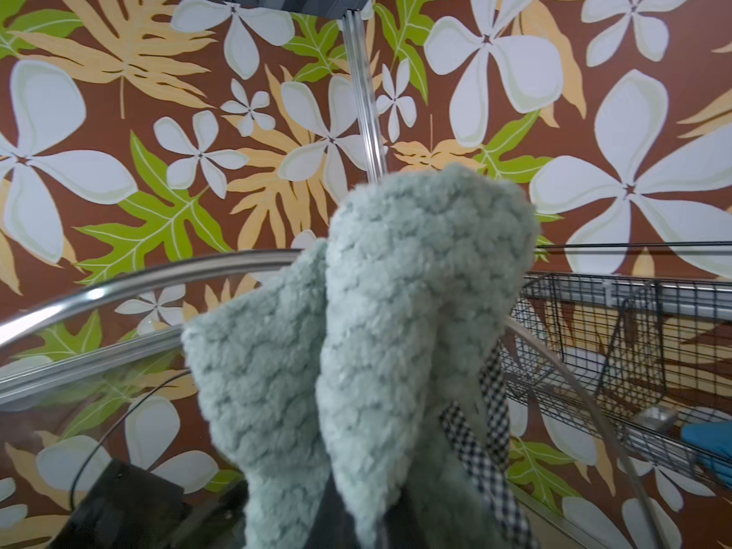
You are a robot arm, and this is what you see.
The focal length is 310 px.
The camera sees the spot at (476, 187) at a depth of 7.5cm.
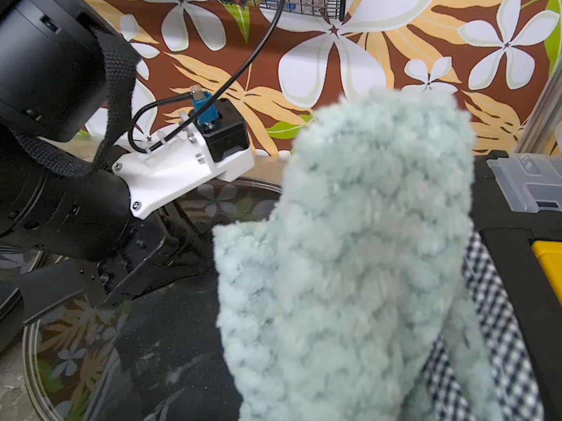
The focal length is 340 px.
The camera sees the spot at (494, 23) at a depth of 46.8cm.
